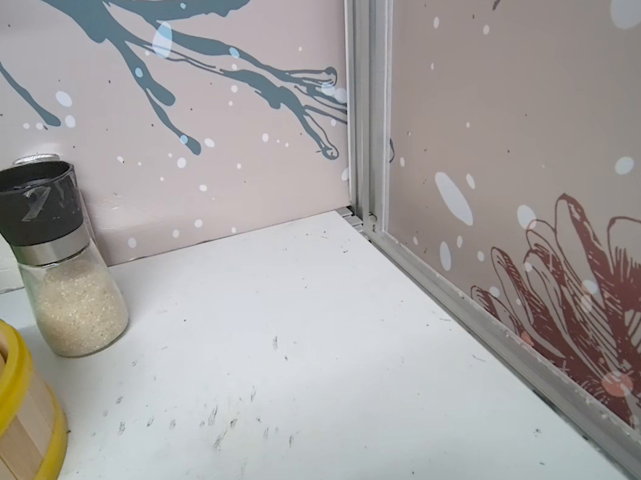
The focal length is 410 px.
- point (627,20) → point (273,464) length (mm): 312
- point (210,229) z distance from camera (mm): 522
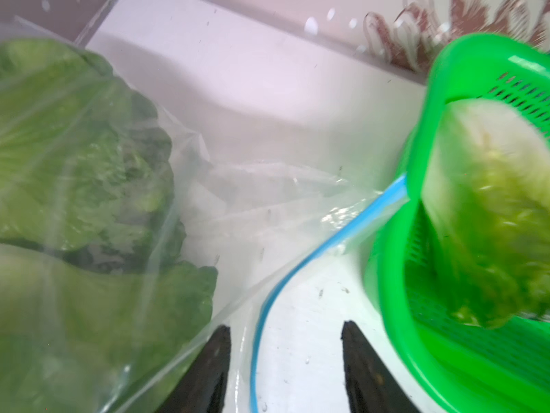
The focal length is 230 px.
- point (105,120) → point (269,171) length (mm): 138
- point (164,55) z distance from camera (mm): 259
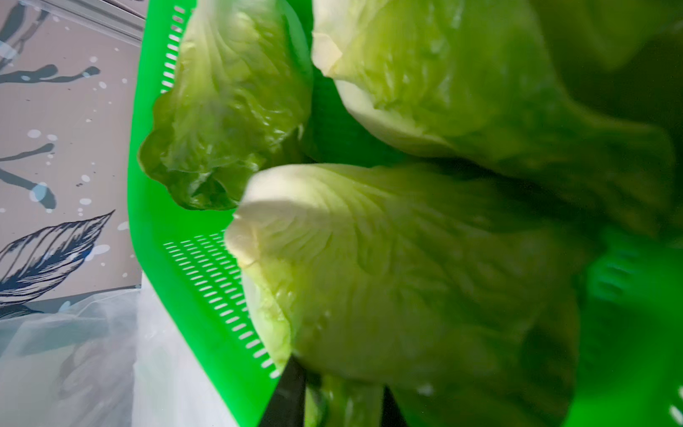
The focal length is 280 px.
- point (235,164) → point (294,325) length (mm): 104
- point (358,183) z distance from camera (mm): 105
